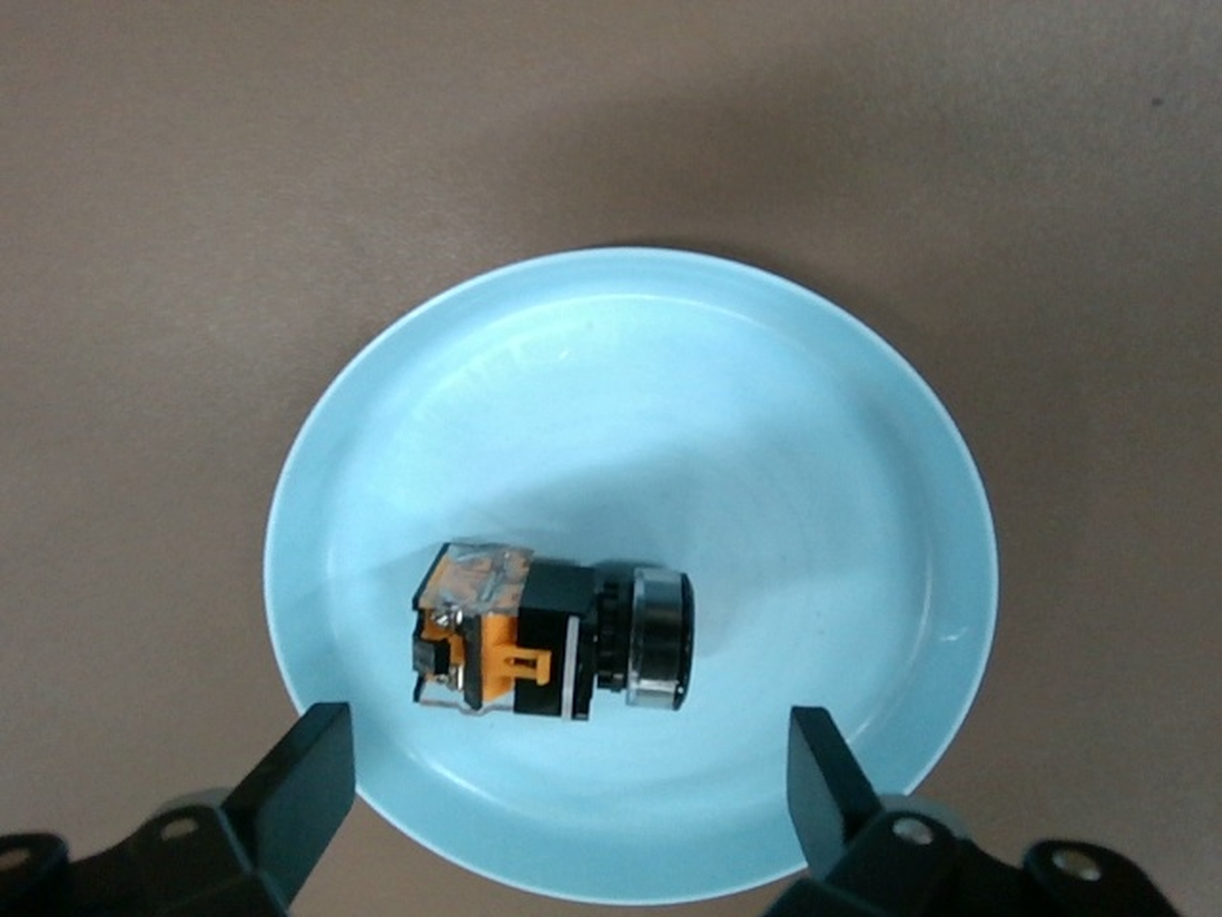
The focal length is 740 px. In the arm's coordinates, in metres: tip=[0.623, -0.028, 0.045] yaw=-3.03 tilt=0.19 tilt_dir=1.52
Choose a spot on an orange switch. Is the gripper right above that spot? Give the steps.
Orange switch: pixel (554, 639)
Spot straight below the gripper: (574, 719)
Error right in the image ≈ -0.005 m
Error up in the image ≈ 0.020 m
Image right, in the arm's axes = (cos(yaw), sin(yaw)) = (cos(-3.03), sin(-3.03)) = (-0.994, -0.111)
Image up, in the arm's axes = (-sin(yaw), cos(yaw)) = (0.111, -0.994)
Move = error right · image right + error up · image up = -0.005 · (-0.994, -0.111) + 0.020 · (0.111, -0.994) = (0.007, -0.019) m
New position = tip + move = (0.623, -0.028) + (0.007, -0.019) = (0.630, -0.047) m
Distance to move = √(0.007² + (-0.019)²) = 0.02025 m
Lined up (within 0.02 m)? 0.02025 ≥ 0.02, so no
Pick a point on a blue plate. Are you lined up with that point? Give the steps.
Blue plate: pixel (841, 478)
Spot straight below the gripper: (574, 719)
Error right in the image ≈ 0.067 m
Error up in the image ≈ 0.049 m
Image right, in the arm's axes = (cos(yaw), sin(yaw)) = (cos(-3.03), sin(-3.03)) = (-0.994, -0.111)
Image up, in the arm's axes = (-sin(yaw), cos(yaw)) = (0.111, -0.994)
Move = error right · image right + error up · image up = 0.067 · (-0.994, -0.111) + 0.049 · (0.111, -0.994) = (-0.061, -0.056) m
New position = tip + move = (0.623, -0.028) + (-0.061, -0.056) = (0.562, -0.084) m
Distance to move = √((-0.061)² + (-0.056)²) = 0.083 m
Lined up (within 0.02 m)? 0.083 ≥ 0.02, so no
